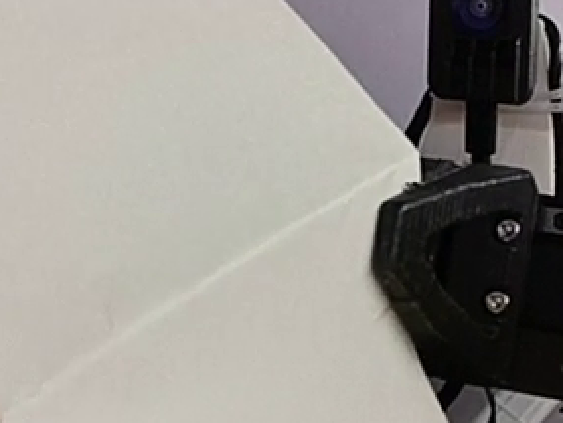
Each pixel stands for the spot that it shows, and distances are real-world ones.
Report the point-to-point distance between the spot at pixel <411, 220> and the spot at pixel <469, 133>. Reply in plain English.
They're about 9.2 centimeters apart.
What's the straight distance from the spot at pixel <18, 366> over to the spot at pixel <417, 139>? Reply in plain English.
Roughly 19.4 centimeters.
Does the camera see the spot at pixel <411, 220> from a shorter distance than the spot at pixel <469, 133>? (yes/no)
yes
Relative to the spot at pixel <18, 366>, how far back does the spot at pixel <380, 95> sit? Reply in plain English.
63.7 centimeters.
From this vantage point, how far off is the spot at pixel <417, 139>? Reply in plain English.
23.9 centimeters from the camera.
